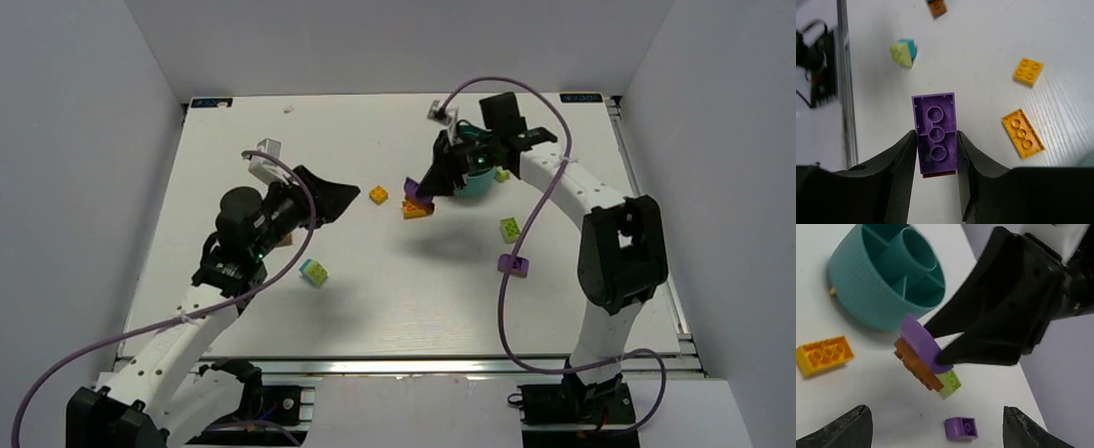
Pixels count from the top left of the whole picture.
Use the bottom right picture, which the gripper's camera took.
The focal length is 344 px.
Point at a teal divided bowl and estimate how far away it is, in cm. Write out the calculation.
Position in the image: (888, 267)
Endpoints: (847, 235), (925, 314)
Apparent size = √((925 - 847)² + (314 - 235)²) = 111 px
Actual size ≈ 13.7 cm
Distance = focal length × actual size / apparent size = 344 × 13.7 / 111 = 42.5 cm
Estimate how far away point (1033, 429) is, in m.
0.113
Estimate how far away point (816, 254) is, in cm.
47.0
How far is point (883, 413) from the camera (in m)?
0.458
